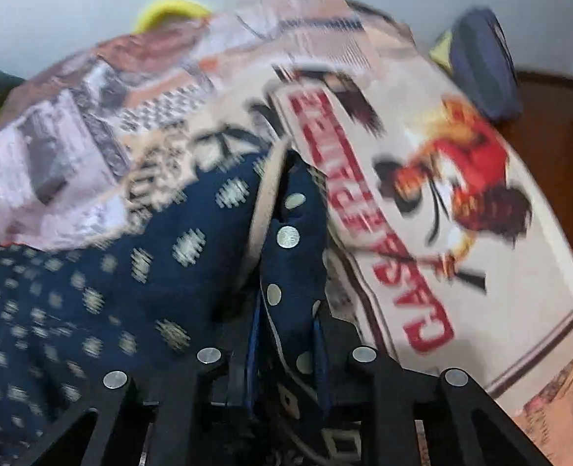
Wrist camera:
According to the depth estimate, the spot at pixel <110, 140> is 35 centimetres from the camera.
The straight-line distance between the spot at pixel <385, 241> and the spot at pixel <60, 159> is 42 centimetres.
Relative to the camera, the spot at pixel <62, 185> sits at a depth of 33 centimetres.
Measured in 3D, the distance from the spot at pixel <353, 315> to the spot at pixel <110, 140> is 37 centimetres.
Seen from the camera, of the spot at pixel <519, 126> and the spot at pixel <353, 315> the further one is the spot at pixel <519, 126>.
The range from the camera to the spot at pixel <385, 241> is 22 centimetres.
